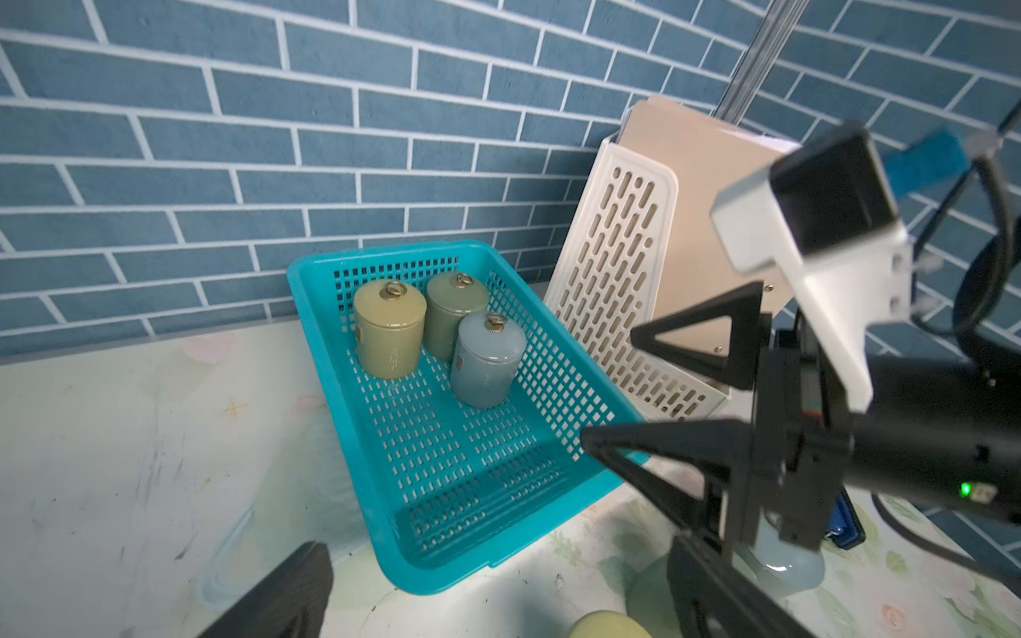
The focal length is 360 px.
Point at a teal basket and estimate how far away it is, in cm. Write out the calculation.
Pixel: (466, 479)
Edge pixels: (339, 435), (588, 354)
Size in the image = sqrt((588 - 339)**2 + (435 - 354)**2) = 262 px
Real size ~ 25.5 cm
Distance = focal length * real size / size in the image = 360 * 25.5 / 262 = 35.0 cm
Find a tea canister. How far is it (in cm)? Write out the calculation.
Pixel: (388, 302)
Edge pixels: (390, 280), (390, 378)
Size in the image = 378 - 280 = 98 px
Real size ~ 11.2 cm
Distance = focal length * real size / size in the image = 360 * 11.2 / 98 = 41.1 cm
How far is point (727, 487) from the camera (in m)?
0.135
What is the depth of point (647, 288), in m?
0.410
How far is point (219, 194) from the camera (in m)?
0.376
